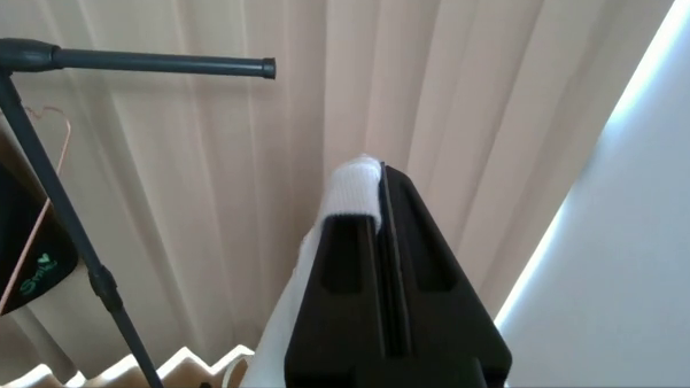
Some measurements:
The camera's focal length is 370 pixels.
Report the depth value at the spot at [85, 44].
roughly 614 millimetres
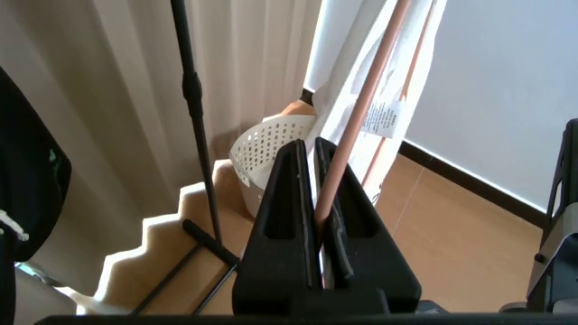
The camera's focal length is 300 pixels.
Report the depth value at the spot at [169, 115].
roughly 1001 millimetres
